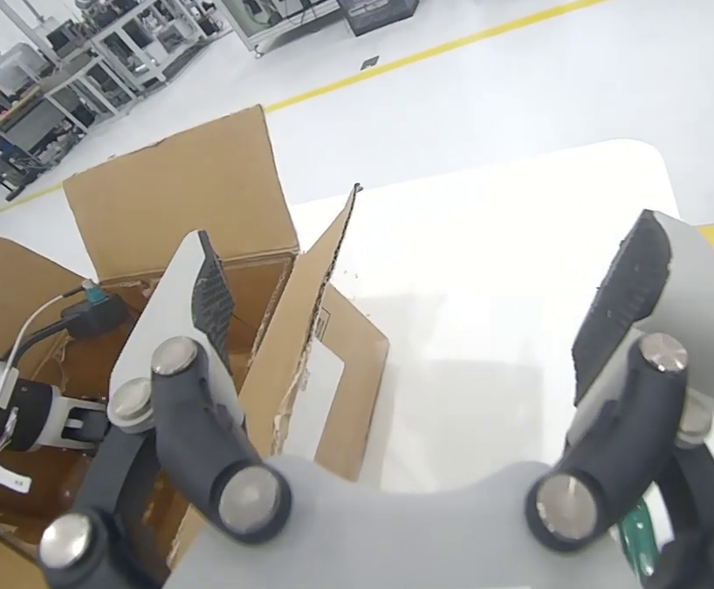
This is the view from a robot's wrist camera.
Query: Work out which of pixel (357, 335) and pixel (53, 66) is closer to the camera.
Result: pixel (357, 335)
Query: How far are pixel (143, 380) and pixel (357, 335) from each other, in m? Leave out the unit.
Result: 0.3
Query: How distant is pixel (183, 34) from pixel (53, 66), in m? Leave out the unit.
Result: 1.4
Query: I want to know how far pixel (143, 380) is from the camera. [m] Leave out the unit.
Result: 0.1
